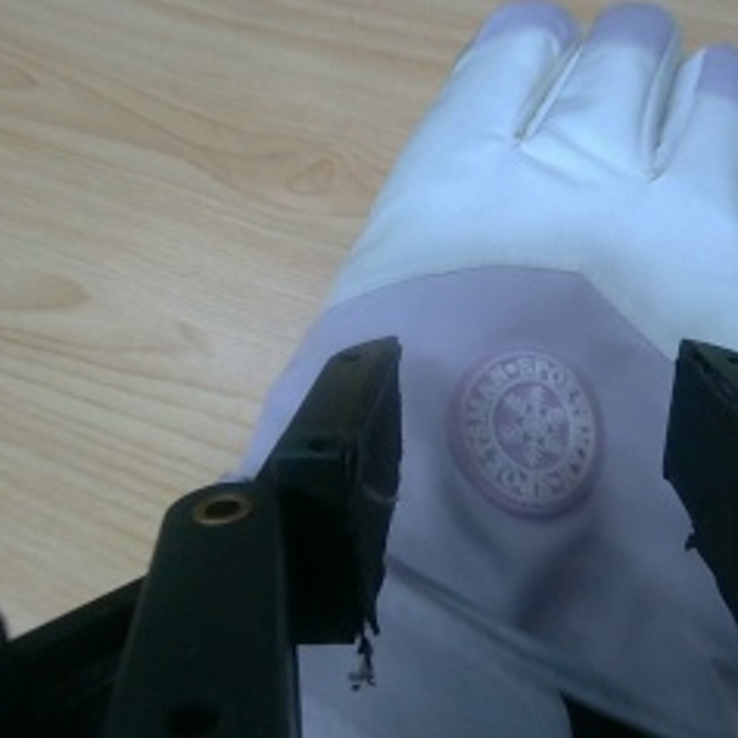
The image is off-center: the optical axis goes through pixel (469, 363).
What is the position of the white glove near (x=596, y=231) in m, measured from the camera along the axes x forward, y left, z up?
(0.123, -0.023, 0.024)

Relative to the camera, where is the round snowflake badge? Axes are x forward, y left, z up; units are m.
(0.102, -0.008, -0.007)

